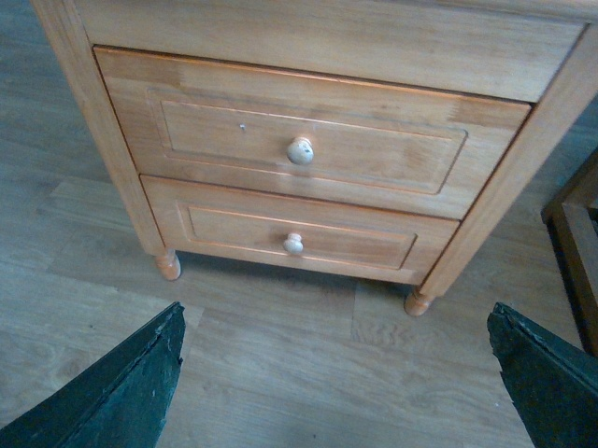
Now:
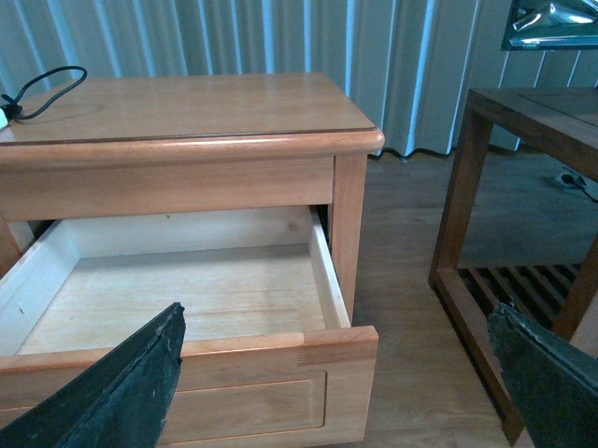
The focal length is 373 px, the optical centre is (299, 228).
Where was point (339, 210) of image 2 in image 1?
[541, 114]
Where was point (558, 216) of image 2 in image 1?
out of view
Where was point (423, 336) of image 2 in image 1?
[523, 274]
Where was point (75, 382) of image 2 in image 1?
on the gripper
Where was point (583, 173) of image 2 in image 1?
out of view
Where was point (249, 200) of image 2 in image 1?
[421, 73]
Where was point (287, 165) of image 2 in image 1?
[503, 27]
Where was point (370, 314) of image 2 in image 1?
hidden
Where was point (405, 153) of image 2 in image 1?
hidden
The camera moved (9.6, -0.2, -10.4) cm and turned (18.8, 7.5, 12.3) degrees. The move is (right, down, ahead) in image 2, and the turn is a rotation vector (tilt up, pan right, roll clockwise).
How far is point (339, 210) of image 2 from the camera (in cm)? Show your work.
In image 1: (541, 114)
Lens distortion: small
Without the rotation = (541, 114) rotated by (-18.8, -7.5, -12.3) degrees = (452, 205)
Disparity in x = 452 - 339 = 113 px
Pixels from centre = 452 - 299 = 153 px
Depth = (focal length * move right - pixels from centre * move ahead) / disparity = (373 * 9.6 - 153 * (-10.4)) / 113 = (3580.8 - (-1591.2)) / 113 = 5172 / 113 = 45.8 cm
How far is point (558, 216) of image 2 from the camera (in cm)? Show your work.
In image 1: out of view, so can't triangulate
Estimated depth ≈ 123.2 cm
